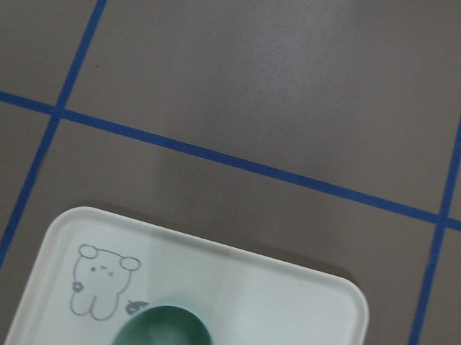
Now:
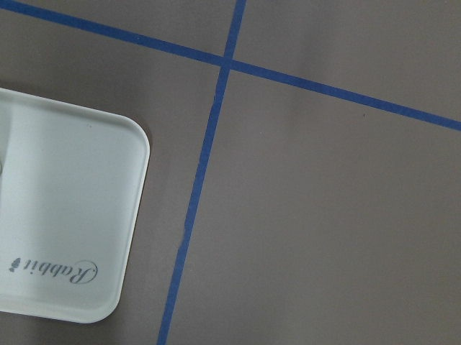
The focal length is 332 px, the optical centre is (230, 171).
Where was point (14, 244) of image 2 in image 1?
out of view
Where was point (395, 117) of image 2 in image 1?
out of view
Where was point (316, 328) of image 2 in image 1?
out of view
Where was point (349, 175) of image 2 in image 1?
out of view
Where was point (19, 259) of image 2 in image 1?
out of view
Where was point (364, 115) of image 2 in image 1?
out of view
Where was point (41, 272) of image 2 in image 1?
out of view
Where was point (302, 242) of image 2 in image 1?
out of view
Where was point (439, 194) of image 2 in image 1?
out of view
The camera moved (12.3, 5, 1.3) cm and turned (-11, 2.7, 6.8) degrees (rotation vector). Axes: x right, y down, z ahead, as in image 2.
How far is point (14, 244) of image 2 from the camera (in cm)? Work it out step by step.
In image 1: out of view, so can't triangulate
Estimated depth ~ 34.3 cm
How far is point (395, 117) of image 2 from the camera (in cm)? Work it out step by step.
In image 1: out of view, so can't triangulate
Estimated depth ~ 37.8 cm
